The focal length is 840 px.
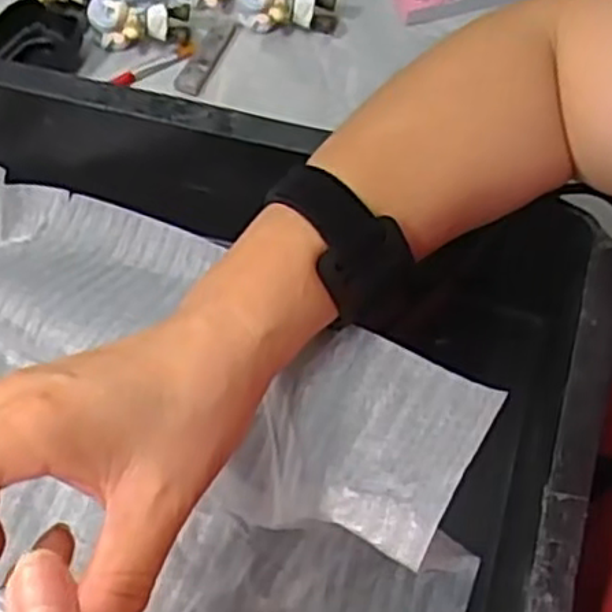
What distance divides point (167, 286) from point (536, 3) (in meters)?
0.205

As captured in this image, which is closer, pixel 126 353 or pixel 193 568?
pixel 126 353

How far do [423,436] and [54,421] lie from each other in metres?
0.128

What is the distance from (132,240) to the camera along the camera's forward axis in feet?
1.403

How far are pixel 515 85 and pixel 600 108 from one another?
3.4 cm

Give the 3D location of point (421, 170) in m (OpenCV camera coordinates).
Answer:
(0.044, -0.051, 0.320)

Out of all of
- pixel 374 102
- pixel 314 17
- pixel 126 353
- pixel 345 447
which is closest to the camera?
pixel 126 353

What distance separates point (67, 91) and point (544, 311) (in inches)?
10.23

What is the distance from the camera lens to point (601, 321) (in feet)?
1.116

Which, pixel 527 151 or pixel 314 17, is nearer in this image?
pixel 527 151

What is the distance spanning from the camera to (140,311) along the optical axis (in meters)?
0.397

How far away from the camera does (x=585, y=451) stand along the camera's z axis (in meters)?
0.314

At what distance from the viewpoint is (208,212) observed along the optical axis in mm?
460

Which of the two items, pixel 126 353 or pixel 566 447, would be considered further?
pixel 566 447

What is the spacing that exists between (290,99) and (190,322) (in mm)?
269

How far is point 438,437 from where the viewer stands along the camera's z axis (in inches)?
11.85

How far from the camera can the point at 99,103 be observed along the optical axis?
1.372 feet

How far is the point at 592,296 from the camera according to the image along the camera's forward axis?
34.6 centimetres

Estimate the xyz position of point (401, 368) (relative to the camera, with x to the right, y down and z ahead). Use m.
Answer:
(0.037, 0.024, 0.317)

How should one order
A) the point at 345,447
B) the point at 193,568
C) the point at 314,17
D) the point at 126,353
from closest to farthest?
the point at 126,353 < the point at 345,447 < the point at 193,568 < the point at 314,17

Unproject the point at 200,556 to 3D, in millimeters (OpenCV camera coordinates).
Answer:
(-49, 117, 392)

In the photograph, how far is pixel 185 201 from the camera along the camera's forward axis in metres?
0.460
